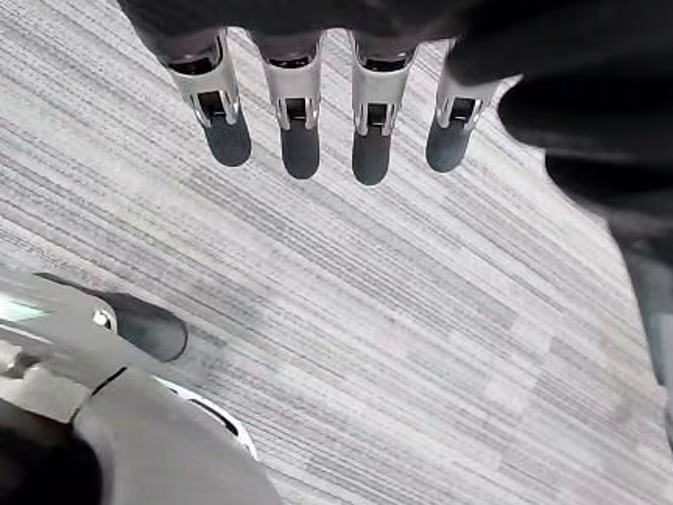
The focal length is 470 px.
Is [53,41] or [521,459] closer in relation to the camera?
[53,41]

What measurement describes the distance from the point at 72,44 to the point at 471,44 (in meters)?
0.601

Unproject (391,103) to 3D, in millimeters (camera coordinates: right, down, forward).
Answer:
(17, -45, 149)

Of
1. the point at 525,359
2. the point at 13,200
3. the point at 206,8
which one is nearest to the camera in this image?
the point at 206,8

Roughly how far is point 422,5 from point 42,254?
558 millimetres

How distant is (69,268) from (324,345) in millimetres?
306

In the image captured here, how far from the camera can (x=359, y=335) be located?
63.3 centimetres

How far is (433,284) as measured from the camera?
2.223 ft

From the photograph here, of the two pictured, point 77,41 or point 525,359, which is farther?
point 525,359

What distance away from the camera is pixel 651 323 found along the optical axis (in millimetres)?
92

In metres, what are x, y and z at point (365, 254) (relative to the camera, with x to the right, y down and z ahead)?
(0.040, 0.004, 0.648)

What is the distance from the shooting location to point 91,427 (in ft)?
0.431

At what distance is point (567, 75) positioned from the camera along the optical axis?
0.228ft

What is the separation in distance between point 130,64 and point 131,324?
29.6 centimetres

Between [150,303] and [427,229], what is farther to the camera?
[427,229]

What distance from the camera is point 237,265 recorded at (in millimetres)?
587

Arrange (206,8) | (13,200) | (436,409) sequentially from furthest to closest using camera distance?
(436,409)
(13,200)
(206,8)

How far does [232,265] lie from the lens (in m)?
0.586

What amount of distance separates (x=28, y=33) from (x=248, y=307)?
14.86 inches

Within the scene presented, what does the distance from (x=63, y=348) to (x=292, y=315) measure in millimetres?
420

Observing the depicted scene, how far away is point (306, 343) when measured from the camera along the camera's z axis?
60.7 centimetres

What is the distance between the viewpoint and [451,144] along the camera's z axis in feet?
0.519

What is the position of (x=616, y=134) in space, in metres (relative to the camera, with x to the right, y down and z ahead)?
(0.039, -0.016, 0.066)
